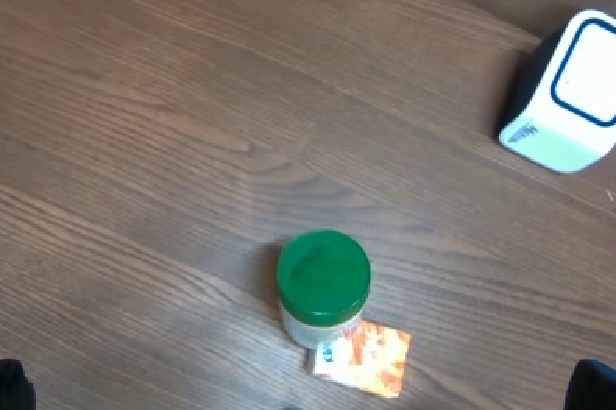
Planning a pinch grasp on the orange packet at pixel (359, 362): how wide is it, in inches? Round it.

The real-world width of the orange packet at pixel (359, 362) is close to 3 inches.

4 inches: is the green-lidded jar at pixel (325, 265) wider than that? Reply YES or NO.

NO

